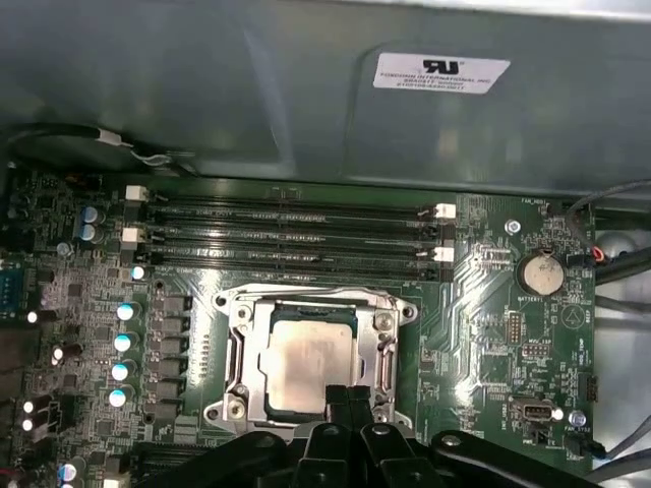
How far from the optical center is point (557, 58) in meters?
0.087

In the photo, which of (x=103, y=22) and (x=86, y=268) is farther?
(x=86, y=268)

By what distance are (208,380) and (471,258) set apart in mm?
146

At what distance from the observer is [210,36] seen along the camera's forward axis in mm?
90

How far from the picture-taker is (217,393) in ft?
0.651

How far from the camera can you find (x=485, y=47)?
0.280 ft

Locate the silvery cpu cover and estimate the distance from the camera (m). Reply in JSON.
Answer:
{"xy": [385, 345], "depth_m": 0.196}

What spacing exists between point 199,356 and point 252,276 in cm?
4.7

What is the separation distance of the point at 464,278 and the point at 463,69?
0.130 metres

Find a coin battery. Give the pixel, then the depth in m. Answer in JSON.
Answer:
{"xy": [540, 271], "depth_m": 0.199}

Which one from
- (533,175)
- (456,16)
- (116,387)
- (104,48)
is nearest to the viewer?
(456,16)

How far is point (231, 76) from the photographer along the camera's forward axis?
0.353 ft

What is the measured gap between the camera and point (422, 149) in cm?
15.4

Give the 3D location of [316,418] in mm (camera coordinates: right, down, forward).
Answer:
(-3, 81, 191)

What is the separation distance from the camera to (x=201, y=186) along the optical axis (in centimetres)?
20.6

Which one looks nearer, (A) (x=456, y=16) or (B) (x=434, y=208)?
(A) (x=456, y=16)

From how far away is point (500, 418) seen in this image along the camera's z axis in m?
0.200

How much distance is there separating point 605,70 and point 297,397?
0.553 feet

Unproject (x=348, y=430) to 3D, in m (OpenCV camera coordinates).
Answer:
(0.007, 0.053, 0.118)
